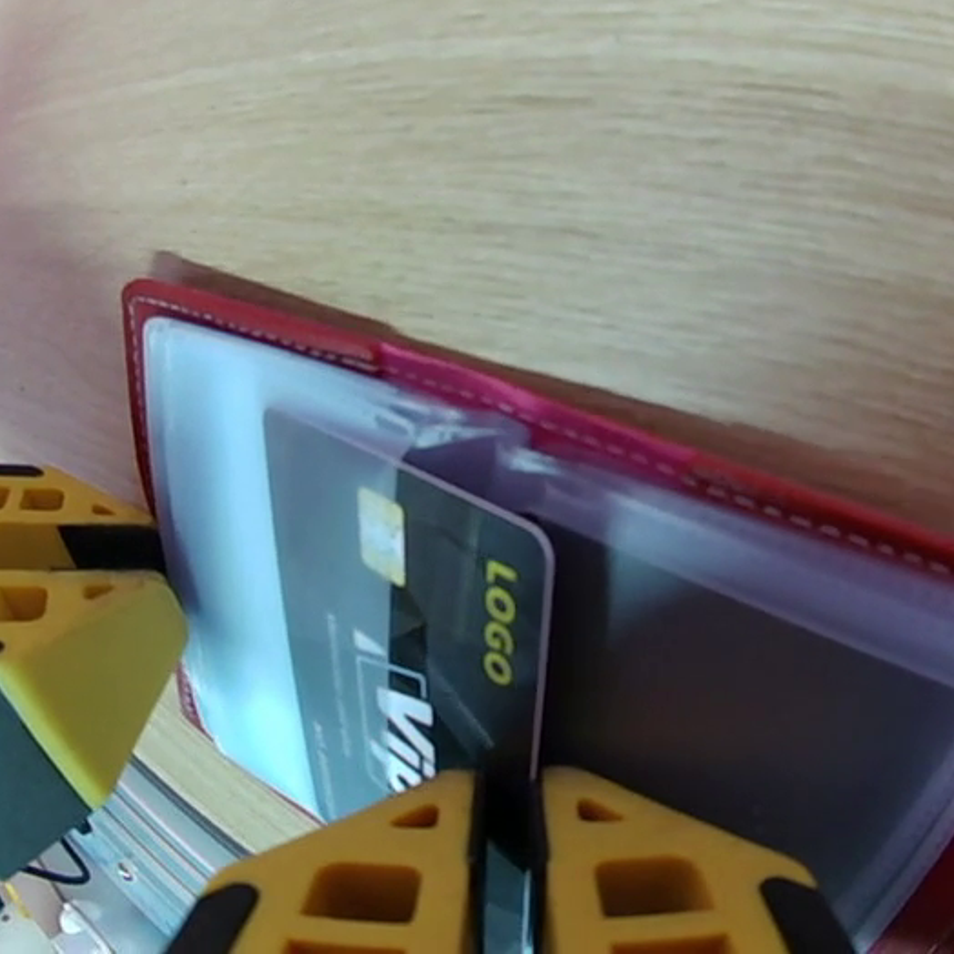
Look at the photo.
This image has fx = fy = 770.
Input: Would lifting the open card holder at x=840, y=523 straight up in the picture leave it on the left side of the image?
A. yes B. no
Output: B
Input: Hooking the open card holder at x=840, y=523 and towing it leftward across the picture would take it which way, away from the centre or toward the centre?
A. toward the centre B. away from the centre
Output: A
